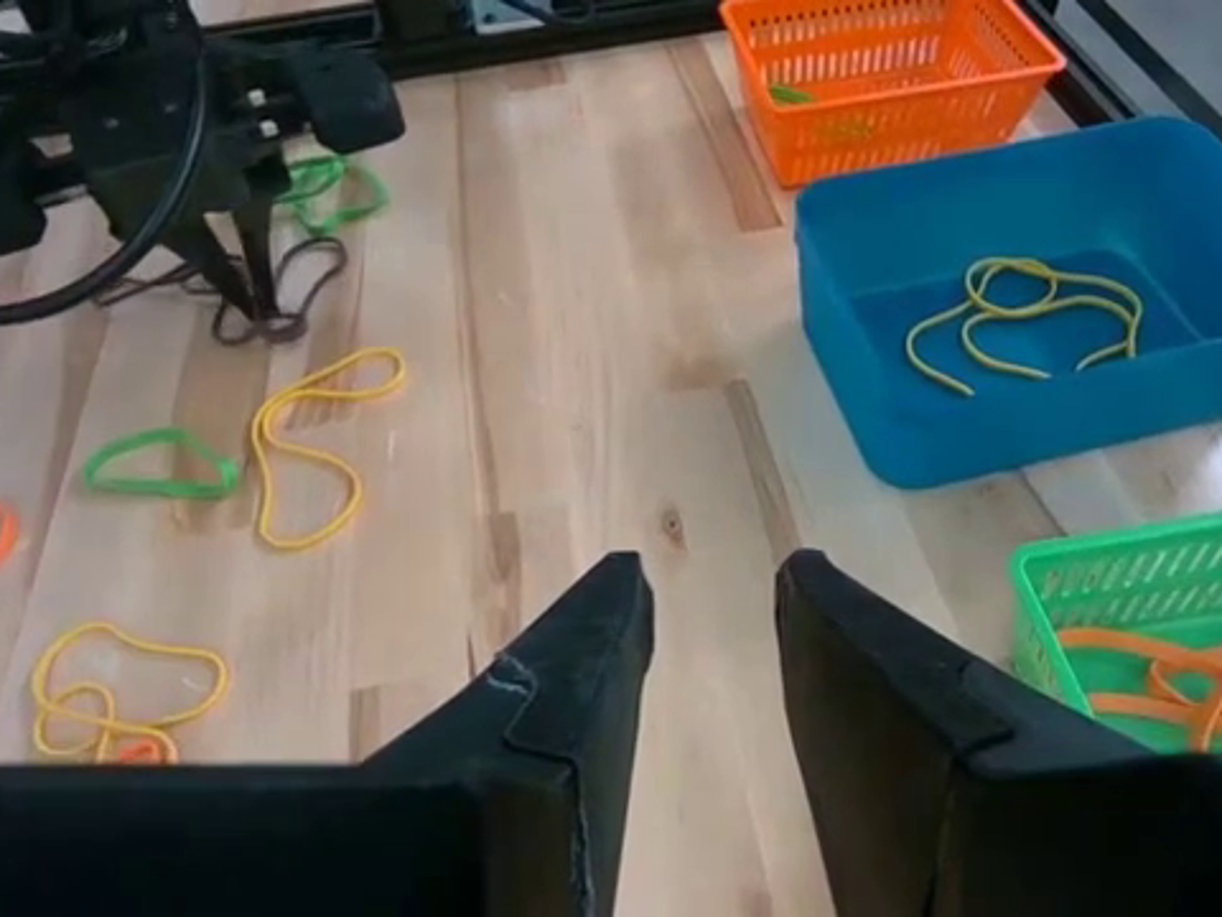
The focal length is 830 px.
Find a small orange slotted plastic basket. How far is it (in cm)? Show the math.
Position in the image: (940, 100)
Endpoints: (747, 92), (1037, 92)
Span in the image = 1037 − 747 = 290 px
Actual span ≈ 14.4 cm
Depth = focal length × actual span ÷ span in the image = 830 × 14.4 ÷ 290 = 41.2 cm
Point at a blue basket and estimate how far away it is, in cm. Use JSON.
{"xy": [1126, 202], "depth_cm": 38.5}
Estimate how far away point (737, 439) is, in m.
0.35
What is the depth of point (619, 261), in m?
0.42
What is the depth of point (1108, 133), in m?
0.36
